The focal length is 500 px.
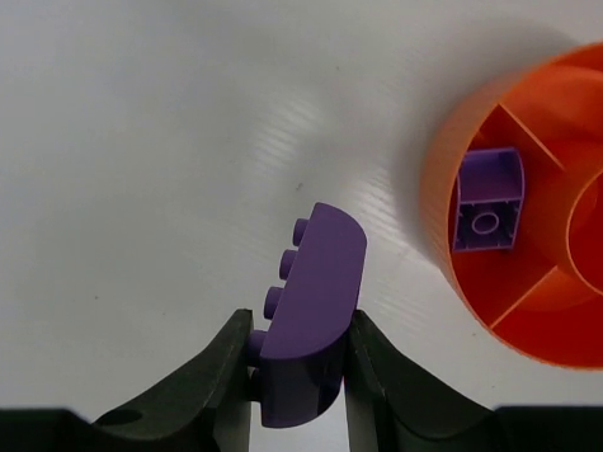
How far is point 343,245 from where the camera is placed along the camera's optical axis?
146mm

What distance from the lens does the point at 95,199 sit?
32.3 cm

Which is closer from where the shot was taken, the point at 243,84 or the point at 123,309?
the point at 243,84

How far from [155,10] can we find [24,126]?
110 millimetres

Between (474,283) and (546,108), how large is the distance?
0.106m

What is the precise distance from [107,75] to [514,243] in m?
0.254

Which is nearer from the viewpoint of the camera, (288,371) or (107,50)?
(288,371)

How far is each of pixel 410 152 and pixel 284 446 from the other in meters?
0.223

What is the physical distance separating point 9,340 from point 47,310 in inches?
1.50

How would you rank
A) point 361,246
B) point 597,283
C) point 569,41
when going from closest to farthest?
point 361,246, point 597,283, point 569,41

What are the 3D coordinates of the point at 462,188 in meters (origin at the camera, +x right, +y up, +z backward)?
(0.077, 0.018, -0.238)

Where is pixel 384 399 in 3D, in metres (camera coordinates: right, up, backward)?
(0.013, -0.027, -0.078)

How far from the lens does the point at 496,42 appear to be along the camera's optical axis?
0.961 ft

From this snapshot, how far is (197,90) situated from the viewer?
1.005ft

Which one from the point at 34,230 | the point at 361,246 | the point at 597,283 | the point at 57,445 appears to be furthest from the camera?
the point at 34,230

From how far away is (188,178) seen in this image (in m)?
0.317

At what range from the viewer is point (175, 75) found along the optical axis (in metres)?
0.305

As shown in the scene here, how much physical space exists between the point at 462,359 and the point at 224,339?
0.264m

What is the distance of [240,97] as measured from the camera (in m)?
0.306

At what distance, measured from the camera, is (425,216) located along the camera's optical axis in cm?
28.7

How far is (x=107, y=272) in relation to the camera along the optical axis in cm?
33.2

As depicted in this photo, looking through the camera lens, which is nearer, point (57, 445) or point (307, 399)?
point (57, 445)

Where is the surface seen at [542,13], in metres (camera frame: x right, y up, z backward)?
(0.139, 0.122, -0.288)
